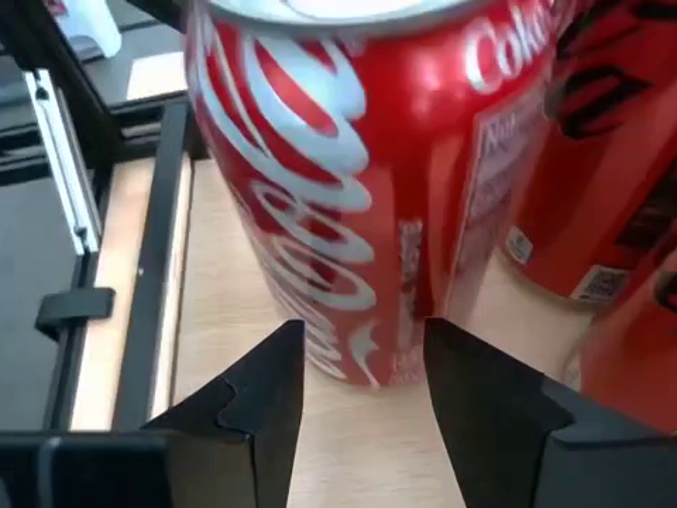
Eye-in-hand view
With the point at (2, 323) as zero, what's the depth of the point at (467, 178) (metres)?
approx. -1.207 m

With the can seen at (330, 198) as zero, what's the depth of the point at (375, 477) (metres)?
approx. 0.065 m

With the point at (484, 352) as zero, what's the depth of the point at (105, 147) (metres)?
approx. 0.348 m

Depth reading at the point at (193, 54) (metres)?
approx. 0.076 m

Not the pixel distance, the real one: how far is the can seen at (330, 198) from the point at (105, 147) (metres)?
approx. 0.428 m

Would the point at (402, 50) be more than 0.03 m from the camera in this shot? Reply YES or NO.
YES

